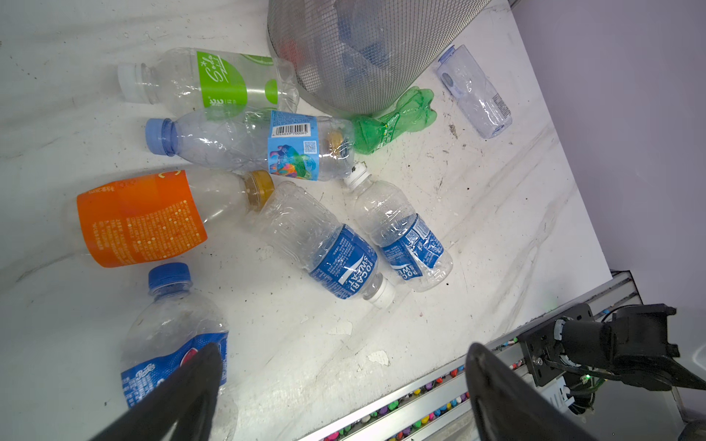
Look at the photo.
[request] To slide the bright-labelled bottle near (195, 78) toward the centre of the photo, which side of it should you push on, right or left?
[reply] left
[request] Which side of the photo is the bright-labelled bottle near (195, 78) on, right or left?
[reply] left
